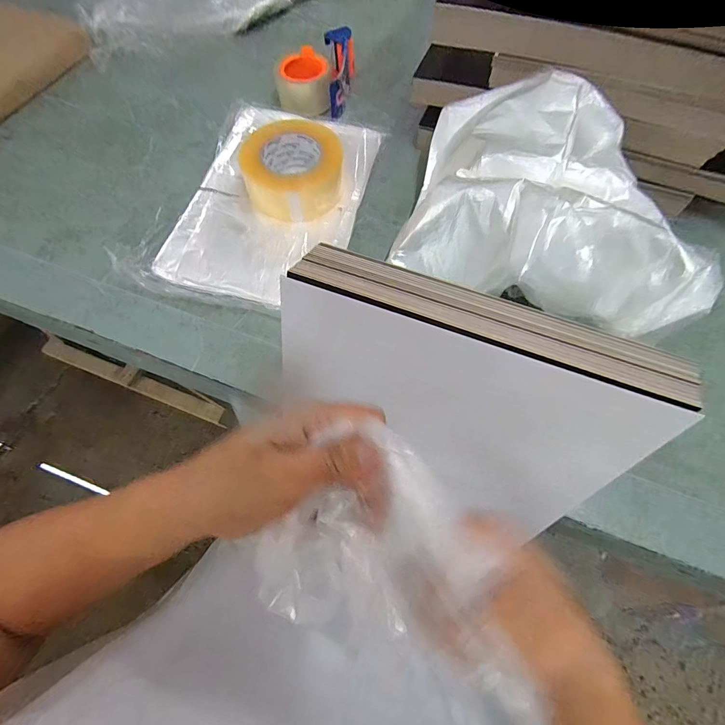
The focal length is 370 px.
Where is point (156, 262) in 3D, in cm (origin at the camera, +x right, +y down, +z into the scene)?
(-25.4, -12.3, 45.8)

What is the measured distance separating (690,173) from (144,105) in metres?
0.83

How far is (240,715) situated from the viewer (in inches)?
8.47

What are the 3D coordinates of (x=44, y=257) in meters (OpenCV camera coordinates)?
(-0.422, -0.139, 0.493)

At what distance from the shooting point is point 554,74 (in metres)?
0.40

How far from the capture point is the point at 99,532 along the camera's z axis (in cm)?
20.0

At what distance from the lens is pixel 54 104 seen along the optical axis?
2.103 ft

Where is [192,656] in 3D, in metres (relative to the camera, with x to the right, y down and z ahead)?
(-0.107, 0.185, 0.234)

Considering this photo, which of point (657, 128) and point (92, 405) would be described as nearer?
point (657, 128)

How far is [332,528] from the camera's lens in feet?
0.58

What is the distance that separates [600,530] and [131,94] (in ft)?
3.05

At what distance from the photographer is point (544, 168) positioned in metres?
0.39

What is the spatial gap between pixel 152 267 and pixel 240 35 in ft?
1.78

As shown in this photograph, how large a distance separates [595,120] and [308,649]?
57.5 centimetres

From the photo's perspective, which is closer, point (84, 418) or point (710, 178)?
point (710, 178)

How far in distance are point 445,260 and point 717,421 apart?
13.36 inches

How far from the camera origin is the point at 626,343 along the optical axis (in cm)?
25.3

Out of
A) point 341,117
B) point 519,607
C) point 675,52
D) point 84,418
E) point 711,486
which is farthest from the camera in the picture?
point 84,418

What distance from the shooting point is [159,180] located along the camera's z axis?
0.55 meters

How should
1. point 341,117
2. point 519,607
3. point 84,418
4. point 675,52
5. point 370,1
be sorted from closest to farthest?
point 519,607, point 675,52, point 341,117, point 370,1, point 84,418

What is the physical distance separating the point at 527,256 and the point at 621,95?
1.146ft

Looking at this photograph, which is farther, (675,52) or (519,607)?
(675,52)

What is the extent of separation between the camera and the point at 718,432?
39.3 centimetres
